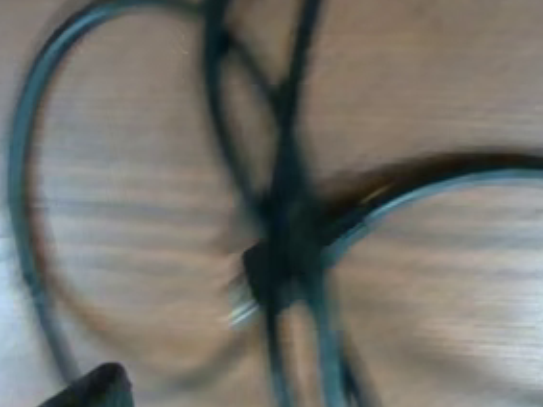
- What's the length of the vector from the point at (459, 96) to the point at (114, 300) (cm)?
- The distance is about 13.5 cm.
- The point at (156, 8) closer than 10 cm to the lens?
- no
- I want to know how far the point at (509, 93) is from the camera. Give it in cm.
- 16.0 cm.
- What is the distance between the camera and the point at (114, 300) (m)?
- Approximately 0.223 m.
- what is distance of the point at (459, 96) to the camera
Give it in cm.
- Somewhere near 16.4 cm.
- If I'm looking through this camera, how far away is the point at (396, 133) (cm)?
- 17.3 cm, roughly.
